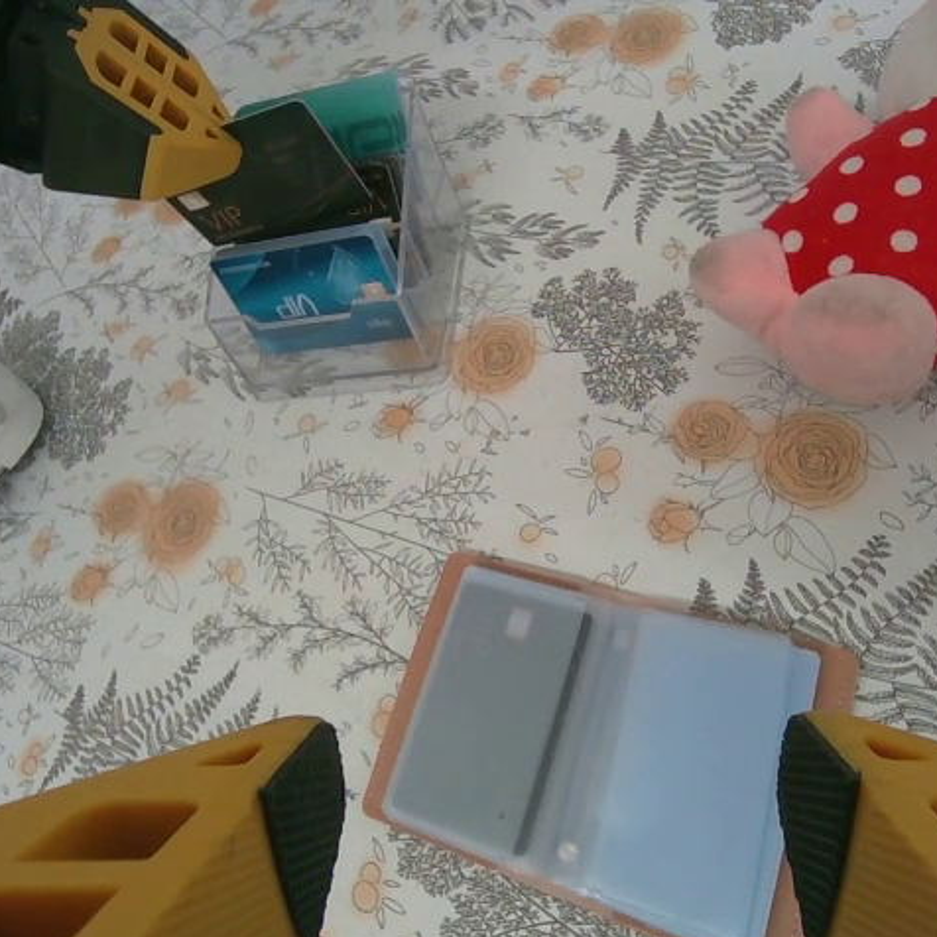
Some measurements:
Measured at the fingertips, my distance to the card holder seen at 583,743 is 185 millimeters.
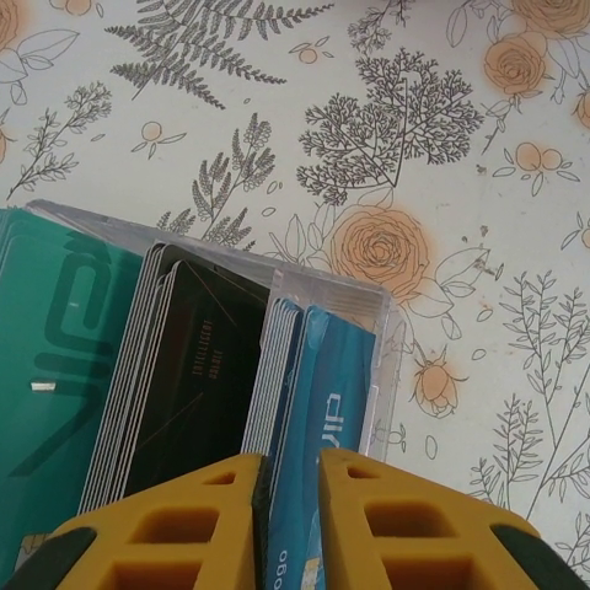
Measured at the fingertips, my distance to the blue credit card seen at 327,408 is 50 millimeters.
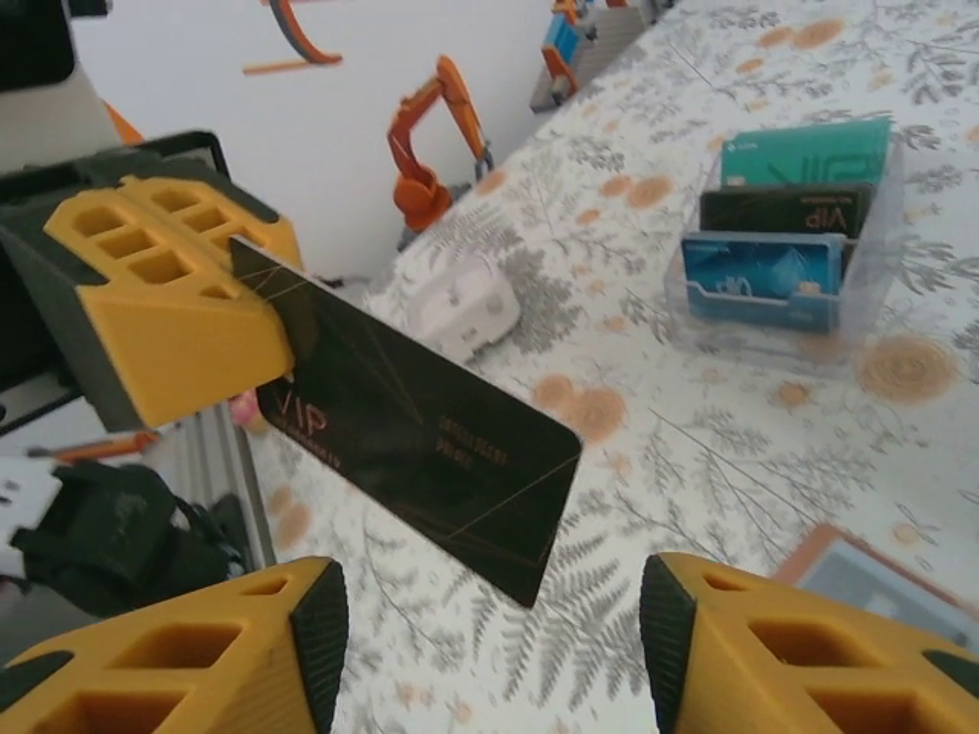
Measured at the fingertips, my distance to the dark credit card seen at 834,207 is 314 millimeters.
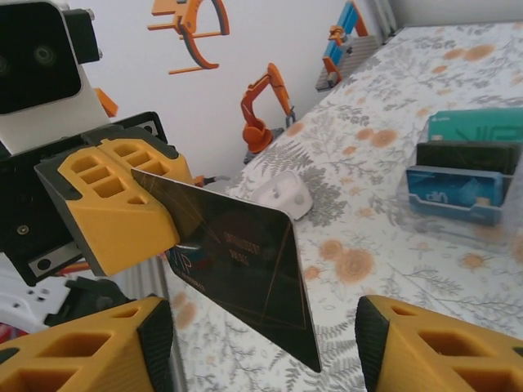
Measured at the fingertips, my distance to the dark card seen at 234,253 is 19 millimeters.
